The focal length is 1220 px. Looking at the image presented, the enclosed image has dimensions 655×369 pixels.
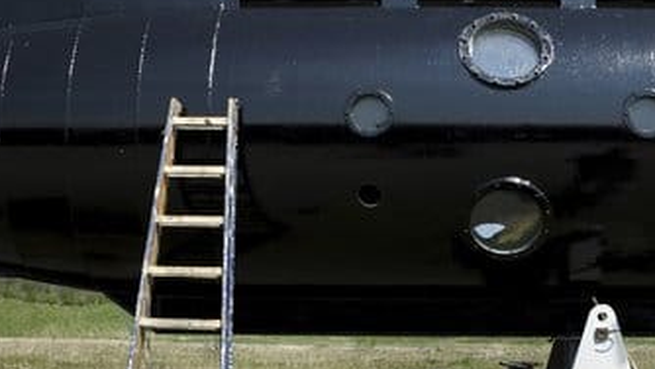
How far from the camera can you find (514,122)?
288 inches

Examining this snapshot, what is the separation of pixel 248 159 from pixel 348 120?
0.66m

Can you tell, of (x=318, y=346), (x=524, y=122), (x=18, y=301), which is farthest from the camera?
(x=18, y=301)

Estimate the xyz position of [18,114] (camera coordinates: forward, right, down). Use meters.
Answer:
(7.76, -1.92, -0.43)

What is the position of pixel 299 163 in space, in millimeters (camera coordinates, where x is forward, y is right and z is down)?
(7502, -173, -126)

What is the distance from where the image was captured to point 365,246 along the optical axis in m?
7.68

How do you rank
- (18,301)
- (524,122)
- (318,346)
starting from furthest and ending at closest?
1. (18,301)
2. (318,346)
3. (524,122)

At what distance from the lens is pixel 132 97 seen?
762 centimetres

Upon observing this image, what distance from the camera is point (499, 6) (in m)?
7.81

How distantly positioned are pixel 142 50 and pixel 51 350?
2315 centimetres

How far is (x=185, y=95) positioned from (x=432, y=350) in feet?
94.6

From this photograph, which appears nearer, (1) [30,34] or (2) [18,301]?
(1) [30,34]

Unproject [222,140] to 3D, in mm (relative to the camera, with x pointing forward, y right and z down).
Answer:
(7515, -640, -270)

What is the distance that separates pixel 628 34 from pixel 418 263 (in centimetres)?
195

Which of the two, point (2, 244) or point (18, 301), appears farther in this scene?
point (18, 301)

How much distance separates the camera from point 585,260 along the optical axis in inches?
299

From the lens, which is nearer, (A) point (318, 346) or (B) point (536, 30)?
(B) point (536, 30)

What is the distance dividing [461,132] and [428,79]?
0.39 meters

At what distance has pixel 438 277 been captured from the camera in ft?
25.5

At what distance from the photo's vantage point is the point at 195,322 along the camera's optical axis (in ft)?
22.0

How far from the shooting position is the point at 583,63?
7.39 meters

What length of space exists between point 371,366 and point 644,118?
1982cm

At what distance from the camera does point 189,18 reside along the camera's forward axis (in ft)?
25.9
